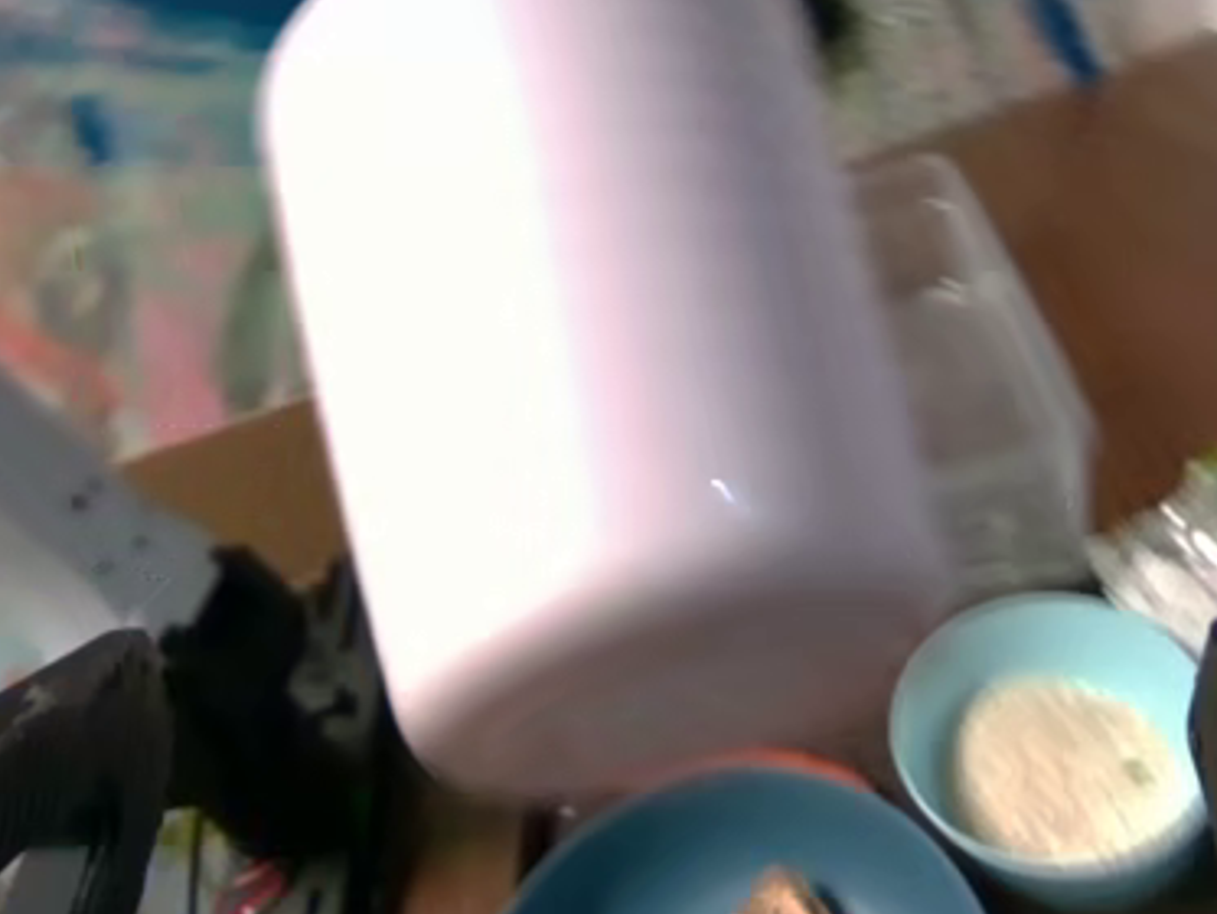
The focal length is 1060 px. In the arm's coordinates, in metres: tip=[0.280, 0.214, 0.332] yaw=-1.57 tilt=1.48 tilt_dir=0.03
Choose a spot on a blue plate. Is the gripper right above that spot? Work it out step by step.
Blue plate: pixel (657, 863)
Spot straight below the gripper: (685, 720)
Gap right in the image ~ -0.119 m
Gap up in the image ~ 0.194 m, after correcting for the viewing angle (in raw pixels, the point is below the landing spot)
Image right, in the arm's axes = (cos(yaw), sin(yaw)) = (cos(-1.57), sin(-1.57)) = (0.001, -1.000)
Image up, in the arm's axes = (-sin(yaw), cos(yaw)) = (1.000, 0.001)
Move = gap right * image right + gap up * image up = -0.119 * (0.001, -1.000) + 0.194 * (1.000, 0.001) = (0.194, 0.119) m
Goal = tip + move = (0.280, 0.214) + (0.194, 0.119) = (0.474, 0.333) m
Distance to move = sqrt(0.194**2 + 0.119**2) = 0.228 m
Lined up (within 0.02 m)? 0.228 >= 0.02, so no
